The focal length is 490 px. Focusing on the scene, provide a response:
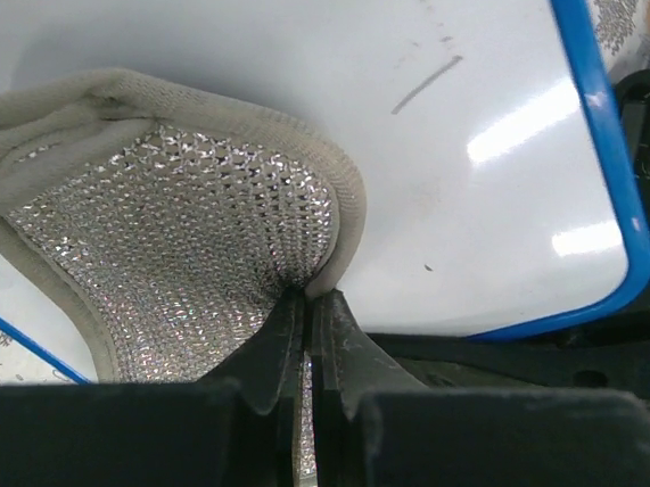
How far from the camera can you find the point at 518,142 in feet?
0.36

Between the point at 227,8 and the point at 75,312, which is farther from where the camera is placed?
the point at 75,312

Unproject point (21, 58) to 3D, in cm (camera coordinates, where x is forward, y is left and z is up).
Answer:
(10.9, 6.9, 4.2)

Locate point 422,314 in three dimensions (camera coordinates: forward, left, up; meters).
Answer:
(0.152, -0.030, -0.022)

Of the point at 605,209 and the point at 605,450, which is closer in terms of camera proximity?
the point at 605,450

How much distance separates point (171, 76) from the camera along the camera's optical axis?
0.11 metres

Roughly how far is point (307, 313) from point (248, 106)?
0.05 m

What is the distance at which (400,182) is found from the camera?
12.0 cm

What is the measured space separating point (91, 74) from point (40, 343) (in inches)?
5.28

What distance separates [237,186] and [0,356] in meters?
0.16

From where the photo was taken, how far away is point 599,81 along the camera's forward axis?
9.6 cm

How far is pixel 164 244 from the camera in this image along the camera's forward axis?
0.13 meters

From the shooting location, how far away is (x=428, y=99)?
105 mm

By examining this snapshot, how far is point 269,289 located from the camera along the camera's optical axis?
13.8 cm

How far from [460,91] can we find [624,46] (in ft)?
1.18

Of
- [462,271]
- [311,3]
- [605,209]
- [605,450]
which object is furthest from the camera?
[462,271]

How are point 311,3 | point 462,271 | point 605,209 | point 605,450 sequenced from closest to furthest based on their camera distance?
point 605,450 → point 311,3 → point 605,209 → point 462,271

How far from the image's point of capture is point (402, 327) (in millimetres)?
158

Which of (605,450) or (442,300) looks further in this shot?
(442,300)

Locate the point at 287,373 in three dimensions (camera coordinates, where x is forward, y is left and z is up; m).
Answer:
(0.082, 0.006, -0.022)

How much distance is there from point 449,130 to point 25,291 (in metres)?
0.15

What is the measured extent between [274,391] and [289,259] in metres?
0.06

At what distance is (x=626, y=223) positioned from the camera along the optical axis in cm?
11.7
